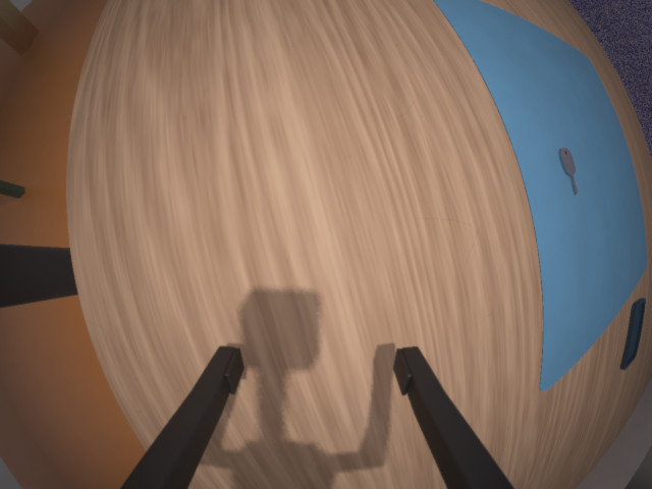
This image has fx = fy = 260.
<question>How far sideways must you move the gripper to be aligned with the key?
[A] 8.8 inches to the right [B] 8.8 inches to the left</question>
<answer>A</answer>
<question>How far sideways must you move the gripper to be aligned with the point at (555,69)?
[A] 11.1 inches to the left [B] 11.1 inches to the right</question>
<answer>B</answer>
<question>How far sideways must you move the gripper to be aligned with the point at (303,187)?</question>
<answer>0.3 inches to the left</answer>
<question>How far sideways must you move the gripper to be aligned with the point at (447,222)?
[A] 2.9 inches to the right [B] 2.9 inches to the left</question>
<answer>A</answer>
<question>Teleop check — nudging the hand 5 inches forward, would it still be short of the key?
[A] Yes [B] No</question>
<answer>B</answer>
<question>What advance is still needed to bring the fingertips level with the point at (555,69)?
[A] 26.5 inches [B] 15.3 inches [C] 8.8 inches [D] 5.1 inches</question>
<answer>D</answer>
